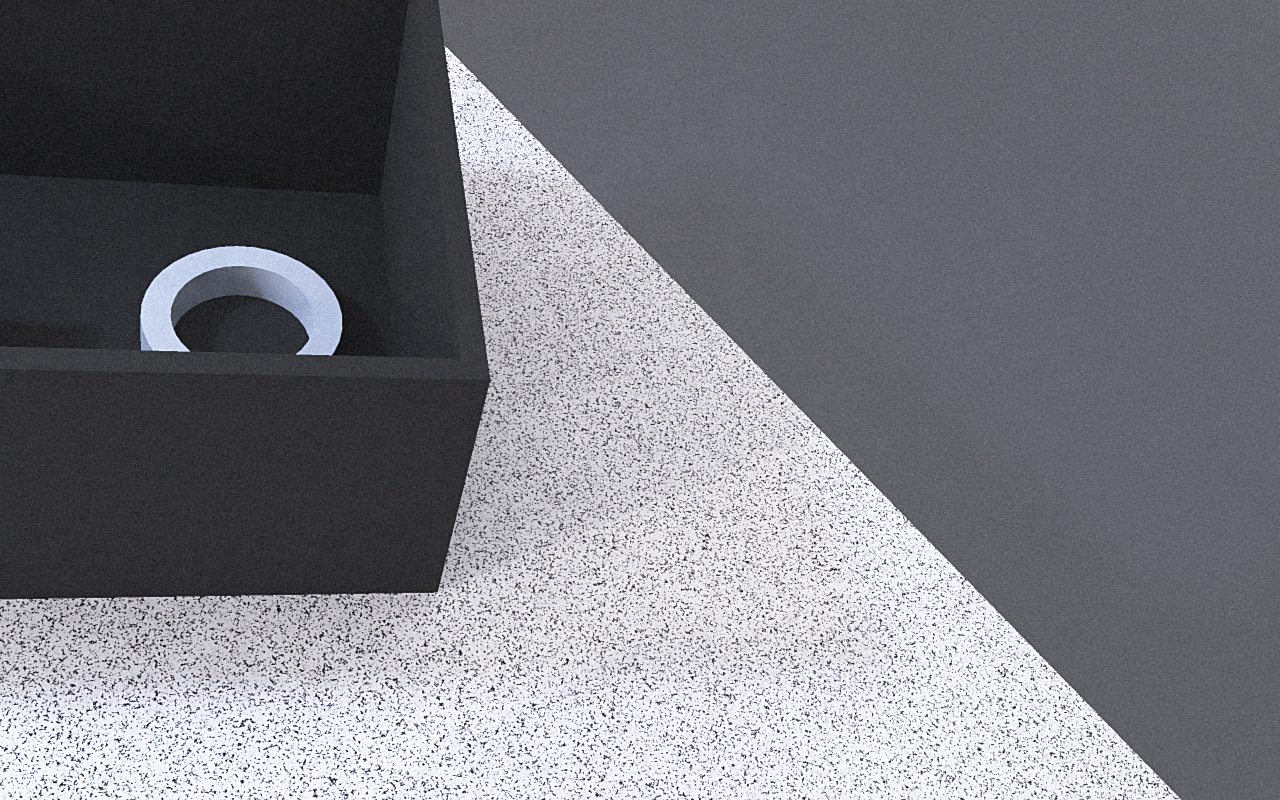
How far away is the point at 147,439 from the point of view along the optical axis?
67.6 cm

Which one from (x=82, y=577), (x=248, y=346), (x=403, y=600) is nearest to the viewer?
(x=82, y=577)

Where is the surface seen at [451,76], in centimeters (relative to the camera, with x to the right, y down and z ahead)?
(-12.8, -22.0, 107.2)

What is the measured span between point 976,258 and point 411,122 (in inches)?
56.21

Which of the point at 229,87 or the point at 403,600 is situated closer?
the point at 403,600

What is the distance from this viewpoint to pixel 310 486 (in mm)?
721

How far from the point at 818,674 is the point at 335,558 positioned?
0.849 ft

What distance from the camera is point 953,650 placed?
86.1cm

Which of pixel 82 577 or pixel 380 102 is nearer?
pixel 82 577

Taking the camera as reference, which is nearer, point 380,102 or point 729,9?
point 380,102

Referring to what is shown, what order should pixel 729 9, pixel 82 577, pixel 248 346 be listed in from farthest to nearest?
1. pixel 729 9
2. pixel 248 346
3. pixel 82 577

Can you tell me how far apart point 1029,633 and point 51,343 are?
3.986ft

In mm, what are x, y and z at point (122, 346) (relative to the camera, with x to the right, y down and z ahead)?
(-281, -29, 858)

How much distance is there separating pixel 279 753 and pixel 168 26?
397 millimetres

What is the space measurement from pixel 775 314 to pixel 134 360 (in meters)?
1.401

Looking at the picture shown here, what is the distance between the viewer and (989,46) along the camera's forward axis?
2492 mm

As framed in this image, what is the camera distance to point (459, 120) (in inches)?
41.16

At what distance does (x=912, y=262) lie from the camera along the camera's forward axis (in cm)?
211.6

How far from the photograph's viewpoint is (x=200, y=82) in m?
0.890

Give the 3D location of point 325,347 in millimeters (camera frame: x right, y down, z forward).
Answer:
(-171, -29, 860)

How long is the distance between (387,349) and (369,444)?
0.204 metres

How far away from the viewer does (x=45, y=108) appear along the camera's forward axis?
88.6 centimetres

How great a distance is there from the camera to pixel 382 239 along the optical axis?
0.955 m
